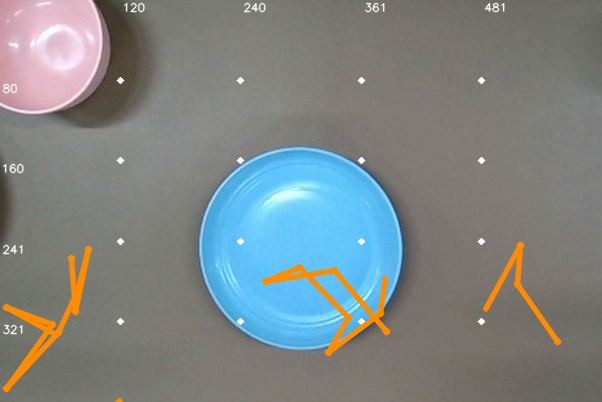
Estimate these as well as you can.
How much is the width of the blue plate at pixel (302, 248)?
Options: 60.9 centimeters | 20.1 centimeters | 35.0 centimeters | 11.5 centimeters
20.1 centimeters
